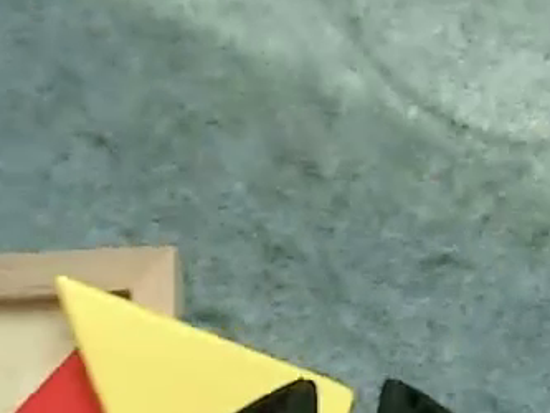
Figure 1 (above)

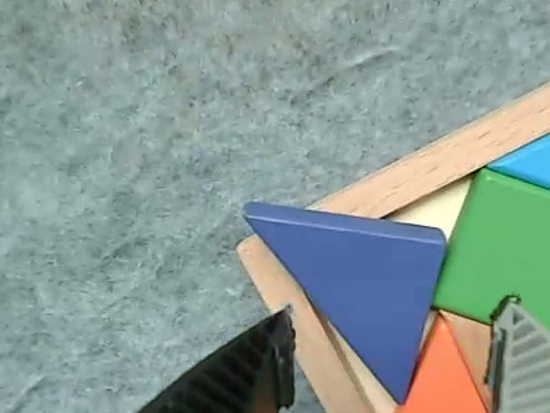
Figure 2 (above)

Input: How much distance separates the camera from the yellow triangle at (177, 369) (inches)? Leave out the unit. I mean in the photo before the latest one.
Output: 6.1
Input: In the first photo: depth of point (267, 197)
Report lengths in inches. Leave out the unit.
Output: 7.1
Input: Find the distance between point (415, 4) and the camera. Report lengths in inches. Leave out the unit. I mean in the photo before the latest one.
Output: 7.4
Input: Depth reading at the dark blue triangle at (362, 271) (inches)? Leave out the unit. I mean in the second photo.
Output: 5.4
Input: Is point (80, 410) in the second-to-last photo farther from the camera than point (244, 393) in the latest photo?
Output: Yes
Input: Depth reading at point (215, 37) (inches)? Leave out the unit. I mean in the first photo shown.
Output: 7.5
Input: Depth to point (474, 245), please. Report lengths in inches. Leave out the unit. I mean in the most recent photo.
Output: 5.6
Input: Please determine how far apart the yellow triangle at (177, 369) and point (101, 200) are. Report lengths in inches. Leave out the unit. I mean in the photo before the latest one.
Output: 1.9
